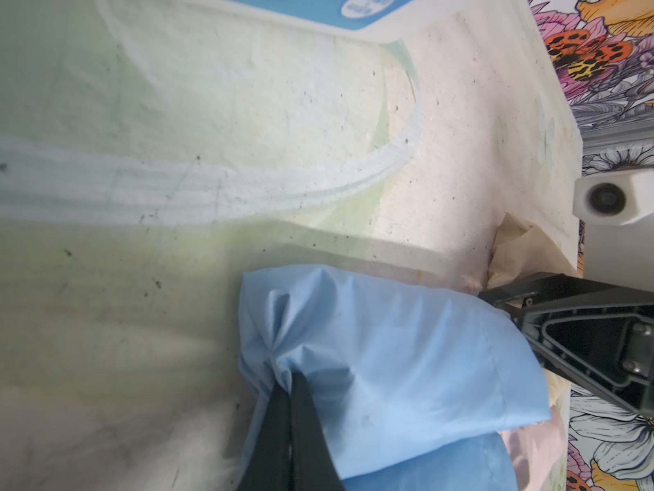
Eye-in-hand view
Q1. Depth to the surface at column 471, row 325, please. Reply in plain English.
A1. From the viewpoint of this photo, the surface at column 471, row 325 is 136 mm away.

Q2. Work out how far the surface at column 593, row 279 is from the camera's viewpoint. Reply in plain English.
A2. The photo places the surface at column 593, row 279 at a depth of 239 mm.

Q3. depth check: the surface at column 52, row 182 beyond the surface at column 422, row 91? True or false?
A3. false

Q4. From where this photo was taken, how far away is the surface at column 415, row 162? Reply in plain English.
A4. Along the camera's viewing axis, the surface at column 415, row 162 is 182 mm out.

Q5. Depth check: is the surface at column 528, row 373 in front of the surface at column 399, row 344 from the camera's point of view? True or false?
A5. false

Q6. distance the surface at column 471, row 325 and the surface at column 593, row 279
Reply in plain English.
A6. Between the surface at column 471, row 325 and the surface at column 593, row 279, the distance is 172 mm.

